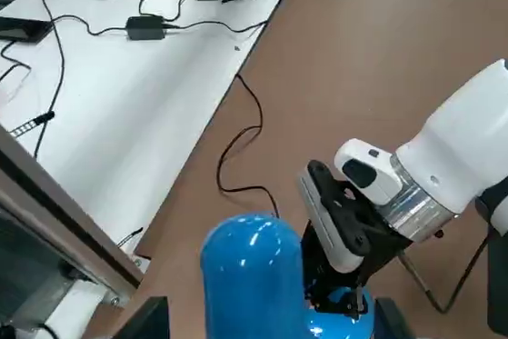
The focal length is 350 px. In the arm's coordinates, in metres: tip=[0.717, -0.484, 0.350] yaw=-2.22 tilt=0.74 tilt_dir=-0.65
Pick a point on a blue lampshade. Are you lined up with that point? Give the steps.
Blue lampshade: pixel (259, 329)
Spot straight below the gripper: (273, 302)
Gap right in the picture ≈ -0.004 m
Gap up in the picture ≈ -0.014 m
Picture right, in the arm's axes = (cos(yaw), sin(yaw)) = (cos(-2.22), sin(-2.22)) = (-0.605, -0.797)
Picture up, in the arm's axes = (-sin(yaw), cos(yaw)) = (0.797, -0.605)
Move = gap right × picture right + gap up × picture up = -0.004 × (-0.605, -0.797) + (-0.014) × (0.797, -0.605) = (-0.009, 0.012) m
Target = tip + move = (0.717, -0.484) + (-0.009, 0.012) = (0.708, -0.472) m
Distance to move = √((-0.009)² + 0.012²) = 0.015 m
Lined up (within 0.02 m)? 0.015 < 0.02, so yes
